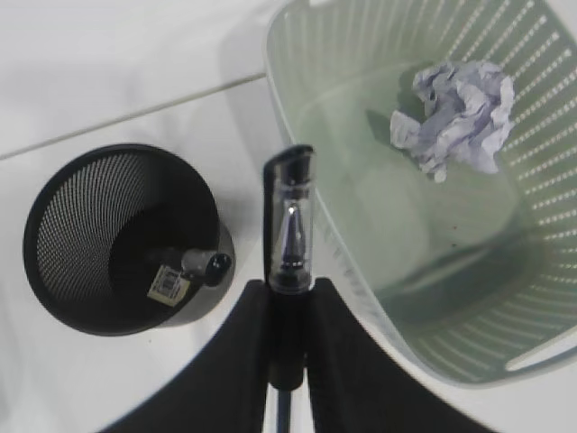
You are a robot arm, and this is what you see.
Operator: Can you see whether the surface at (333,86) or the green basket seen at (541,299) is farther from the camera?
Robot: surface at (333,86)
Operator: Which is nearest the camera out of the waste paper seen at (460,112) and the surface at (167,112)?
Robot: waste paper seen at (460,112)
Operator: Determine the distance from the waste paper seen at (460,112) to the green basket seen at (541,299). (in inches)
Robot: 4.7
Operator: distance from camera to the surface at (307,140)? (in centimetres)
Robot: 30.5
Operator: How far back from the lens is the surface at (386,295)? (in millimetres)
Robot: 284
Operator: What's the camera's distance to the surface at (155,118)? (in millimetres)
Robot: 310
